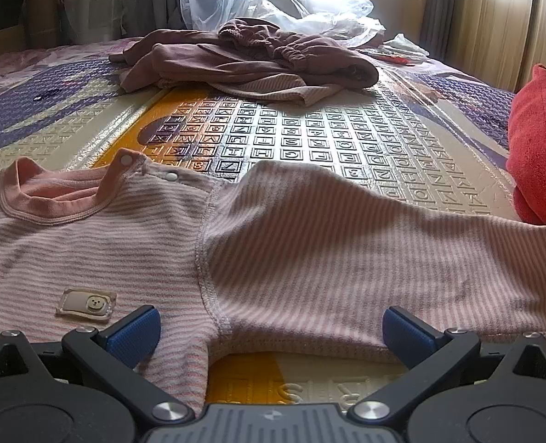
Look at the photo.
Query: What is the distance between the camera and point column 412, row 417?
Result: approx. 51 mm
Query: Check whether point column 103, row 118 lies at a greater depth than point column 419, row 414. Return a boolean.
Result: true
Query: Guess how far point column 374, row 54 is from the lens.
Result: approx. 933 mm
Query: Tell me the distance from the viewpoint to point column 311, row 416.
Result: approx. 54 mm
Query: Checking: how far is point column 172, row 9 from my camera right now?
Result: approx. 1366 mm
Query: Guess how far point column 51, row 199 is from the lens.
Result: approx. 226 mm
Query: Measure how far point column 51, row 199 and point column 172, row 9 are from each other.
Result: approx. 1543 mm
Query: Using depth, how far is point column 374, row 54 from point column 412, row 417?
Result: approx. 1076 mm
